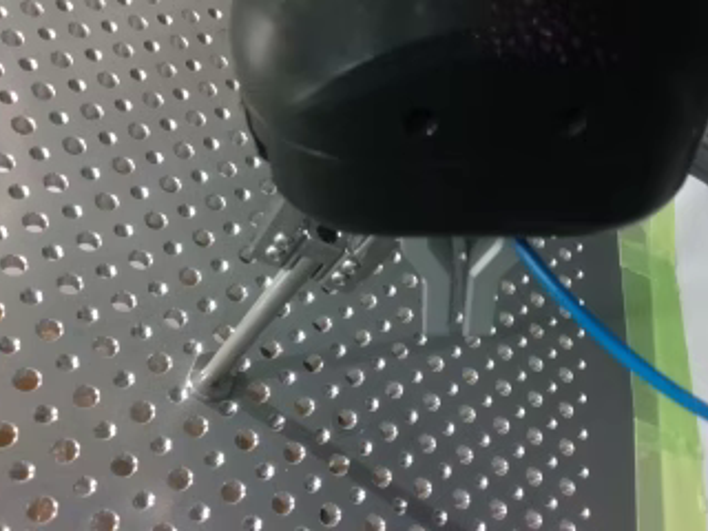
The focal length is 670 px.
From the camera's viewpoint, the closer of the point at (x=107, y=116) and the point at (x=36, y=302) is the point at (x=36, y=302).
From the lens, the point at (x=671, y=501) is about 35 cm away.
distance from the point at (x=107, y=116) to the point at (x=638, y=503) is roughly 32 cm
The depth of the point at (x=658, y=501) is 34 cm.
The range from the camera to the point at (x=180, y=131) is 32 cm.
The vector from the point at (x=180, y=131) to the point at (x=671, y=501) has a length of 31 cm.
The distance of the point at (x=36, y=302) from the point at (x=658, y=501) is about 31 cm.
